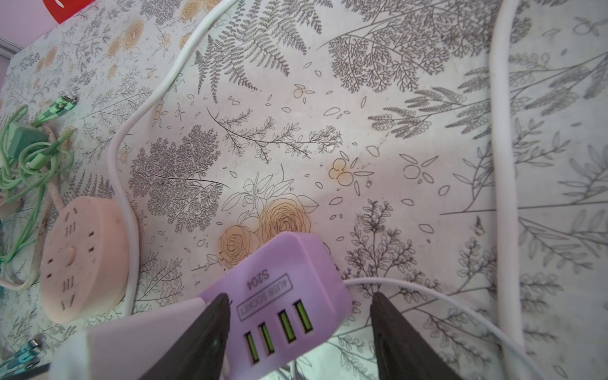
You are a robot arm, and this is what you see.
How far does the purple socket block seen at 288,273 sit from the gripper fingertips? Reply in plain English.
About 0.013 meters.
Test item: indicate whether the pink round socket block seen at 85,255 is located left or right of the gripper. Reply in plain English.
Left.
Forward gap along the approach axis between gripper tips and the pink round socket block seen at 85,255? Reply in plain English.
Approximately 0.074 meters.
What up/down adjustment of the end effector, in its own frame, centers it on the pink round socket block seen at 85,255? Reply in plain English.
Move the gripper 0.043 meters down.
